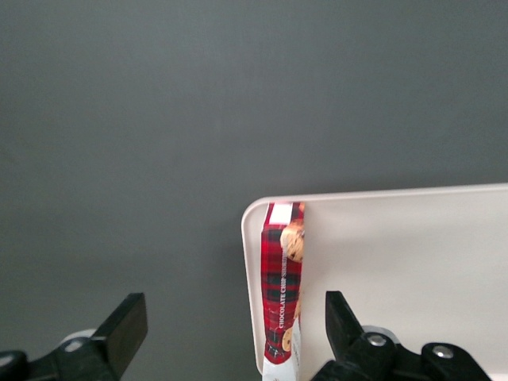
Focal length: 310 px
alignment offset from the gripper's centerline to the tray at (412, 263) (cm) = right 20.9; down 7.0
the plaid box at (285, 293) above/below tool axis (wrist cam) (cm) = down 6.3
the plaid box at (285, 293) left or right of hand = right
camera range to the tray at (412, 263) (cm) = 38.4
